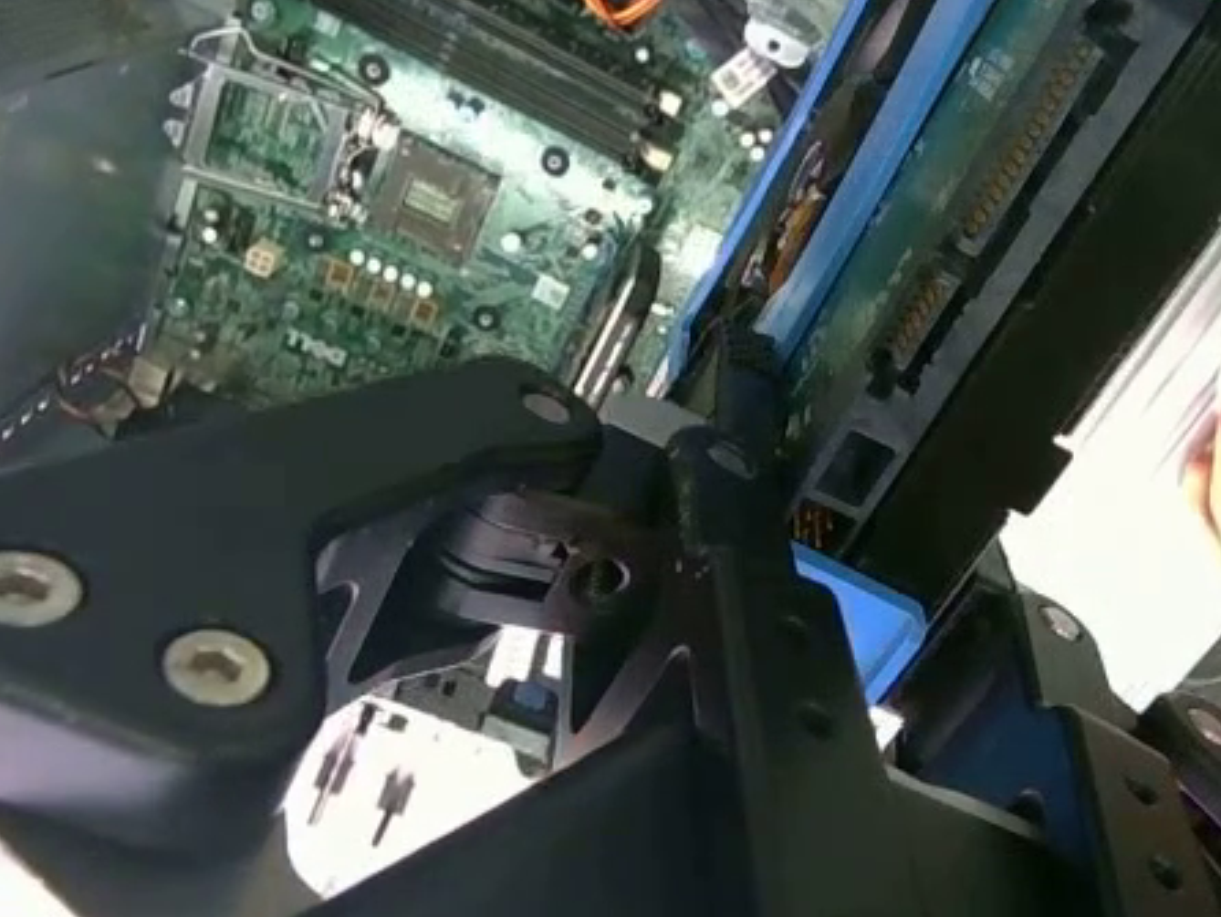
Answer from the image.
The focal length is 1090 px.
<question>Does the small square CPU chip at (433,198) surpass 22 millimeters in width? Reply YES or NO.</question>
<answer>YES.</answer>
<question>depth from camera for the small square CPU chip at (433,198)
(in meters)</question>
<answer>About 0.435 meters.</answer>
